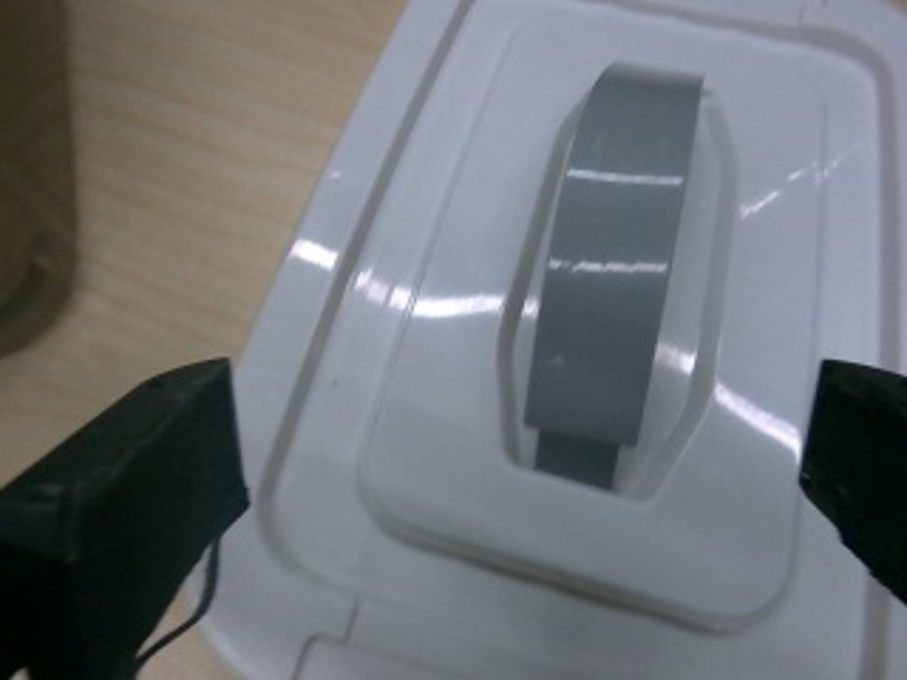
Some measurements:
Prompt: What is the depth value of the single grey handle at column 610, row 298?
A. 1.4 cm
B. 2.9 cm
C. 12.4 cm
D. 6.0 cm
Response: C.

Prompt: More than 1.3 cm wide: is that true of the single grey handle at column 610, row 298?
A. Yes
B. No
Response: A.

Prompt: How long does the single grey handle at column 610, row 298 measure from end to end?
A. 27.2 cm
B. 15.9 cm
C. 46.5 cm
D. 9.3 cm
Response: D.

